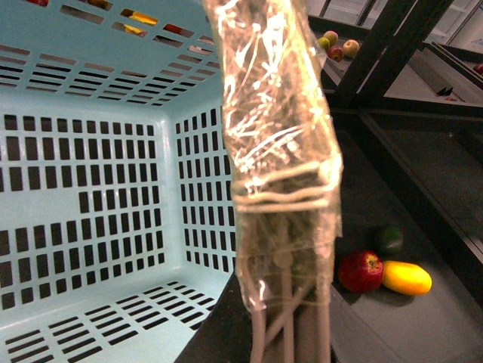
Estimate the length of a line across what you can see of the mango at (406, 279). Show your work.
Real size ≈ 6.2 cm
Endpoints: (404, 294), (409, 263)
Size in the image = sqrt((409 - 404)^2 + (294 - 263)^2) = 31 px
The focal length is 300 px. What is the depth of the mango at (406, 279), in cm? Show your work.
Distance = focal length * real size / size in the image = 300 * 6.2 / 31 = 60.0 cm
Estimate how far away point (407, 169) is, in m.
0.852
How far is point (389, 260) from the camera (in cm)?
67.1
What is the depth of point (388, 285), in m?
0.612
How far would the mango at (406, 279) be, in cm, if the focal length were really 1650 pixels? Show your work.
Distance = focal length * real size / size in the image = 1650 * 6.2 / 31 = 330.0 cm
